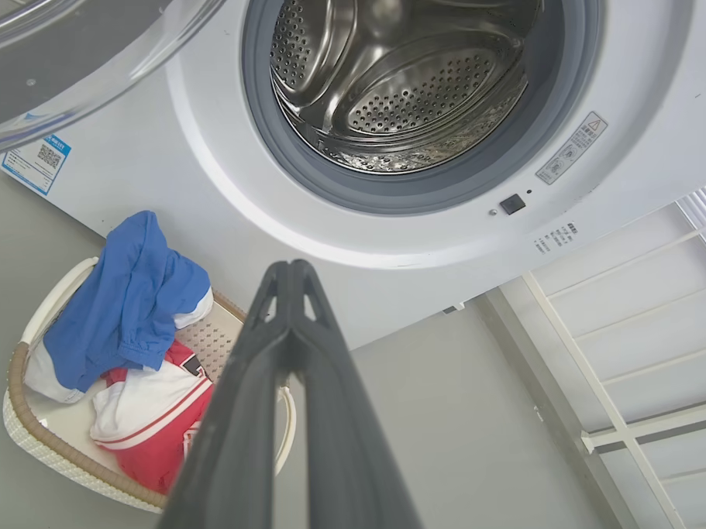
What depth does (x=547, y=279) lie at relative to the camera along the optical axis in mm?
1901

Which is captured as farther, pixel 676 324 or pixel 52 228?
pixel 676 324

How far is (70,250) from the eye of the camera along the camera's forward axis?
502 millimetres

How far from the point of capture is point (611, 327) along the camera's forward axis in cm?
175.5

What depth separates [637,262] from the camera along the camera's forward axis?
68.23 inches

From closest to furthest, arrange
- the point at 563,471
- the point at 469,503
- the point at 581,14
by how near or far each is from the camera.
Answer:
the point at 581,14, the point at 469,503, the point at 563,471

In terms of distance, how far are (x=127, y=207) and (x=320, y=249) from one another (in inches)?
10.82

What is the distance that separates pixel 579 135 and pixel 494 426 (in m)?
1.14

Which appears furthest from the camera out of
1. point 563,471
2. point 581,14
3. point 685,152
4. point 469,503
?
point 563,471

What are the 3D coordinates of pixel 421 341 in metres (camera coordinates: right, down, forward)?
(0.208, 0.238, 1.244)

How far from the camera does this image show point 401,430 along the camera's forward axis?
3.067 ft

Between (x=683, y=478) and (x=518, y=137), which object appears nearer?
(x=518, y=137)

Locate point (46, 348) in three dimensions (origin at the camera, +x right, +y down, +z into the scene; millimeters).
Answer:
(-329, 93, 366)

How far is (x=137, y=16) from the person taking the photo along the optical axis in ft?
0.70

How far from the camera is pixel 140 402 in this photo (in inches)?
16.34

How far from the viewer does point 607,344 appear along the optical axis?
5.921 feet

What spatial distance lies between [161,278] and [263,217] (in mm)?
154

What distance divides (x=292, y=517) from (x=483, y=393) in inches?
38.30

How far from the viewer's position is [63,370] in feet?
1.20

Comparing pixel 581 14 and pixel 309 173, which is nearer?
pixel 581 14

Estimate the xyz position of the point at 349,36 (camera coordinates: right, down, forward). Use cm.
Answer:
(-0.7, -42.4, 69.4)

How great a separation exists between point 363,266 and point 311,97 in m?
0.43

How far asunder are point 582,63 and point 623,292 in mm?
1691
